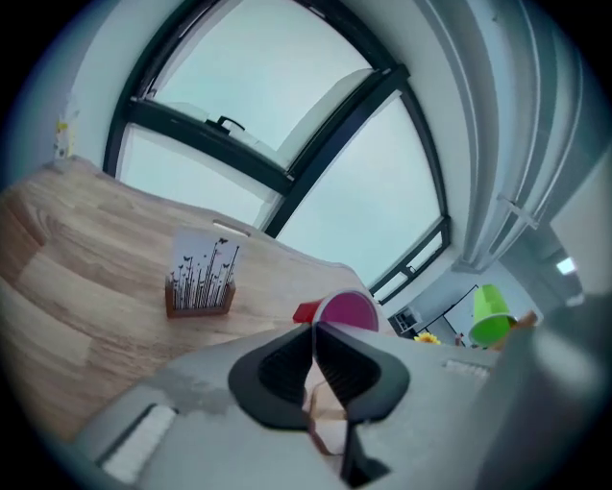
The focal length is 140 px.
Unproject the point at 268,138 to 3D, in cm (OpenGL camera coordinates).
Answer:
(-18.0, 50.5, -59.5)

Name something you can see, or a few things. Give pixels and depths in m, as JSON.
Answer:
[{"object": "pink cup", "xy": [346, 312], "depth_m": 0.123}]

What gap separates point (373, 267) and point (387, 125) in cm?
139.9

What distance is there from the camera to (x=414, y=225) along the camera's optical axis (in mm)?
1335

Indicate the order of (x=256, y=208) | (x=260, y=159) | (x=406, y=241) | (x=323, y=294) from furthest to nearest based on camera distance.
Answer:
(x=406, y=241), (x=256, y=208), (x=260, y=159), (x=323, y=294)

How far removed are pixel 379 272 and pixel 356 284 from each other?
4.124ft

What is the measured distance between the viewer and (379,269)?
1.678 m

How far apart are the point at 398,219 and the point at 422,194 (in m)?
0.338

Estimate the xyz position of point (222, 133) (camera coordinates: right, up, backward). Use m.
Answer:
(-0.364, 0.487, -0.494)

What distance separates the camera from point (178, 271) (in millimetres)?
151

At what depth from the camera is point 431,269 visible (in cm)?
198.1

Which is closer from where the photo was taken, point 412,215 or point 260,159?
point 260,159

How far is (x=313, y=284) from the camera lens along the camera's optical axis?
1.543ft

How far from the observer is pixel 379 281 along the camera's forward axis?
179.6cm

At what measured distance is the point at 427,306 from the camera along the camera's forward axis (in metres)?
2.307

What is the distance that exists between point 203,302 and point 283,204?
0.598m

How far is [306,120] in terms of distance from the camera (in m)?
0.577

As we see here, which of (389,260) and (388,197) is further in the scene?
(389,260)
